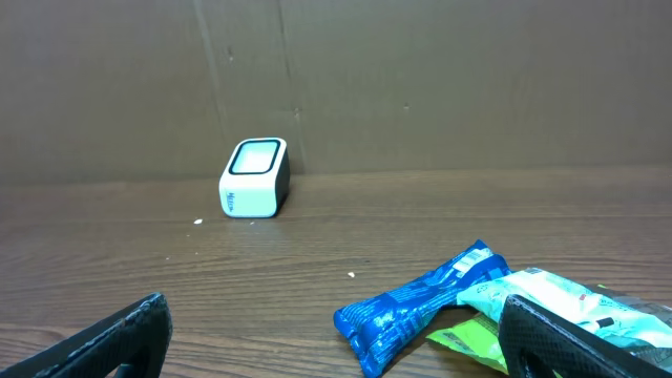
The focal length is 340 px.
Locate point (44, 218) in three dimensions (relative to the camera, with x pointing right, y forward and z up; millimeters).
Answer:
(-507, 593, -55)

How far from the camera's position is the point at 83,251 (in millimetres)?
483

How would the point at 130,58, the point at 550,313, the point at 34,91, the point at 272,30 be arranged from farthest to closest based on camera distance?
1. the point at 34,91
2. the point at 130,58
3. the point at 272,30
4. the point at 550,313

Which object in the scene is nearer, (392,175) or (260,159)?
(260,159)

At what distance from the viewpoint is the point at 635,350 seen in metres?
0.205

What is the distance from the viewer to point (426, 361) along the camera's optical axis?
0.277 m

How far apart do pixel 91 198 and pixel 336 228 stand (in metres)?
0.507

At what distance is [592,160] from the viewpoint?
56.5 cm

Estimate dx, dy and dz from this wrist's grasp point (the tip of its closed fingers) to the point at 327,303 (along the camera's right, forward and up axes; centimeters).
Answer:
(-0.6, 25.2, -8.4)

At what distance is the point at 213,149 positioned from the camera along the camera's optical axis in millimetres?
664

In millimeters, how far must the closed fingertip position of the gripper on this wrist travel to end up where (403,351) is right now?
226

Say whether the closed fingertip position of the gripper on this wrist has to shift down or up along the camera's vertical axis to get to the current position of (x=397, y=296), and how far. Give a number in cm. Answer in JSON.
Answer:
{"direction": "down", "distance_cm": 6.2}

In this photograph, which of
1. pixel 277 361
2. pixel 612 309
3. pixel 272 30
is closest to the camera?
pixel 612 309

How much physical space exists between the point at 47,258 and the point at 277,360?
401mm

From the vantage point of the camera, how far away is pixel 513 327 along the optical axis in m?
0.087

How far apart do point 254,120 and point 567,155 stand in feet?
1.795

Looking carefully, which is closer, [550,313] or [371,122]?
[550,313]

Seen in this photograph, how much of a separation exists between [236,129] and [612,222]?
59.2cm

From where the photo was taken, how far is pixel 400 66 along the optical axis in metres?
0.549

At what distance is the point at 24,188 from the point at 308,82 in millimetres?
687

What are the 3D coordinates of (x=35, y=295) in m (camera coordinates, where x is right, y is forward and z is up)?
(-0.357, 0.405, -0.130)

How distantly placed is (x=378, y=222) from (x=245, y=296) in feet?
0.668

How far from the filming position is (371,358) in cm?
27.1

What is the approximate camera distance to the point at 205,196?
2.002 feet

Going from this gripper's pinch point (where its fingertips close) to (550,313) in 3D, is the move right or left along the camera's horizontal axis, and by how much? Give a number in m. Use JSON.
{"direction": "right", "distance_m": 0.051}

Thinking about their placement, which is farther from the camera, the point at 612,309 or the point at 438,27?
the point at 438,27

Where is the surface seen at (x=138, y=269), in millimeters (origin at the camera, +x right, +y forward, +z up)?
(-249, 432, -105)
